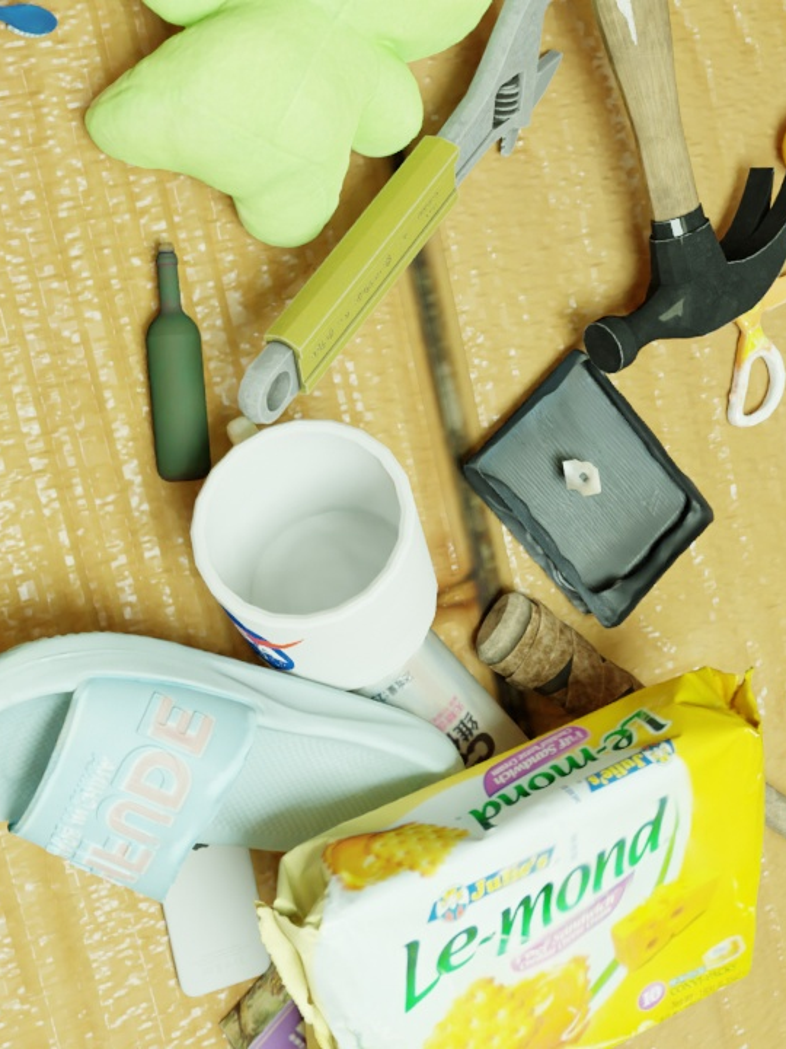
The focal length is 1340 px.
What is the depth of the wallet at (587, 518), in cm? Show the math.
Edges: (518, 407), (664, 573)
Actual span ~ 11.1 cm
Apparent span = sqrt((664 - 518)**2 + (573 - 407)**2) = 221 px
Distance = focal length * actual span / apparent span = 1340 * 11.1 / 221 = 67.3 cm
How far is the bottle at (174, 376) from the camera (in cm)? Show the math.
Edges: (165, 244), (184, 481)
Actual span ~ 10.7 cm
Apparent span = sqrt((184 - 165)**2 + (481 - 244)**2) = 238 px
Distance = focal length * actual span / apparent span = 1340 * 10.7 / 238 = 60.2 cm
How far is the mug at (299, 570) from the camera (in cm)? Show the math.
Edges: (323, 420), (325, 685)
Actual span ~ 11.5 cm
Apparent span = sqrt((325 - 323)**2 + (685 - 420)**2) = 265 px
Distance = focal length * actual span / apparent span = 1340 * 11.5 / 265 = 58.2 cm
